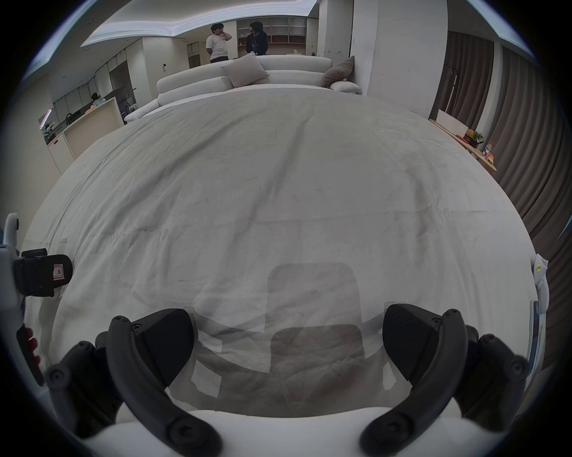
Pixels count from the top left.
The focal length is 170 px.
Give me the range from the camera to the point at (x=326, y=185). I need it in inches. 5.5 inches
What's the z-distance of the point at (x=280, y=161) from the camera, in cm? 15.9 centimeters
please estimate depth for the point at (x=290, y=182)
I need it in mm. 144 millimeters
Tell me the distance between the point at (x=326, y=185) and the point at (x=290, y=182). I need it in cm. 3.1 centimeters
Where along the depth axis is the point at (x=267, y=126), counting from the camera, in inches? 8.5 inches
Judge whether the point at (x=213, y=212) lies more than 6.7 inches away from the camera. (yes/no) no
